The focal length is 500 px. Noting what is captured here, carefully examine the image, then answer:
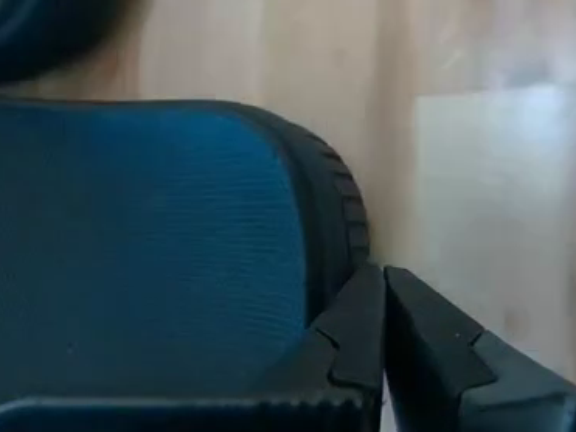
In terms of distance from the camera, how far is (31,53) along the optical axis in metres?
0.168

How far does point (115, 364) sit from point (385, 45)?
0.110 meters

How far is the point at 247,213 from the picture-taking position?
120 millimetres

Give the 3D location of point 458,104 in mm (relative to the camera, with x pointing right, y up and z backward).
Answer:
(44, 29, -125)

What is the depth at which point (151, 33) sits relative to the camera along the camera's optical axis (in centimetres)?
16.7

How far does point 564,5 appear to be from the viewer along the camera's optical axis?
0.116 metres

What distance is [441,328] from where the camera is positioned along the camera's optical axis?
2.88 inches

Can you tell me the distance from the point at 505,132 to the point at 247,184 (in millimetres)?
65

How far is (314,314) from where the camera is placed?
0.370 feet

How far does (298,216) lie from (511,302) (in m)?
0.054

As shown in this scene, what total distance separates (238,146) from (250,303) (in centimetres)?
3.7

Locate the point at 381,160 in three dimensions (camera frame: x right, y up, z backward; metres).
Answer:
(0.025, 0.015, -0.131)

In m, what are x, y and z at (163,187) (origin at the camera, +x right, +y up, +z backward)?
(-0.031, 0.007, -0.130)

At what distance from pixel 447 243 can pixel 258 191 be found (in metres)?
0.048

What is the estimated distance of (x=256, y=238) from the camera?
0.119 metres

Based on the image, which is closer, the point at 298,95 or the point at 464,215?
the point at 464,215

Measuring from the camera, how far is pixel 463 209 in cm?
12.2

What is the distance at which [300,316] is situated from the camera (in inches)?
4.48

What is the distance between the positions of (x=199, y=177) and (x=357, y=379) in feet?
0.256

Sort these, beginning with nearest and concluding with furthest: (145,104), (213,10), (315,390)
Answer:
1. (315,390)
2. (145,104)
3. (213,10)

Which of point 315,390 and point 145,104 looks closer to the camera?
point 315,390

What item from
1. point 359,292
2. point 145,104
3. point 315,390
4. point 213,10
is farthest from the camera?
point 213,10

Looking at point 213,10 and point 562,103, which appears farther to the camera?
point 213,10
